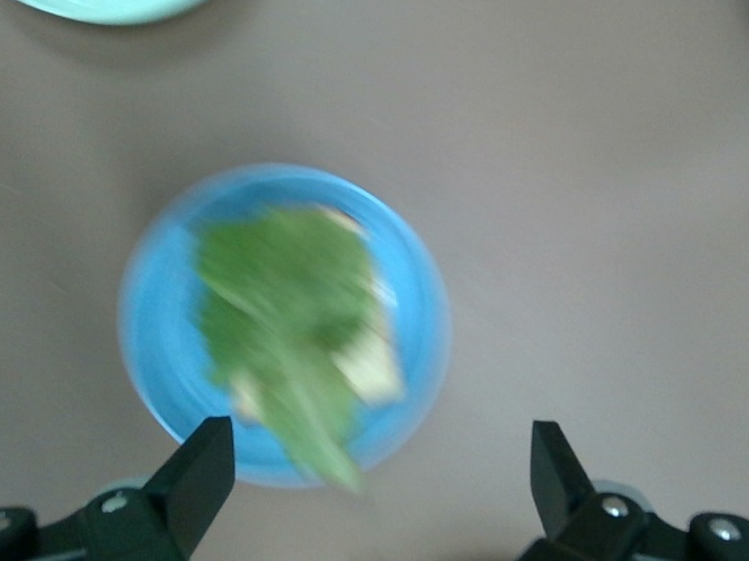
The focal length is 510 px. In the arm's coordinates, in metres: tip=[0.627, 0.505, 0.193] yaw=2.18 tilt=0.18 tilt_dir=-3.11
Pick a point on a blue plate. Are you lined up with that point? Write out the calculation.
Blue plate: pixel (168, 361)
Where the gripper would land: (376, 345)
Error right in the picture ≈ -0.135 m
Error up in the picture ≈ -0.007 m
Picture right, in the arm's axes = (cos(yaw), sin(yaw)) = (cos(2.18), sin(2.18)) = (-0.572, 0.820)
Picture up, in the arm's axes = (-sin(yaw), cos(yaw)) = (-0.820, -0.572)
Move = error right × picture right + error up × picture up = -0.135 × (-0.572, 0.820) + (-0.007) × (-0.820, -0.572) = (0.083, -0.107) m
Target = tip + move = (0.627, 0.505) + (0.083, -0.107) = (0.710, 0.398) m
Length of the move = √(0.083² + (-0.107)²) = 0.135 m
Lined up (within 0.02 m)? 0.135 ≥ 0.02, so no
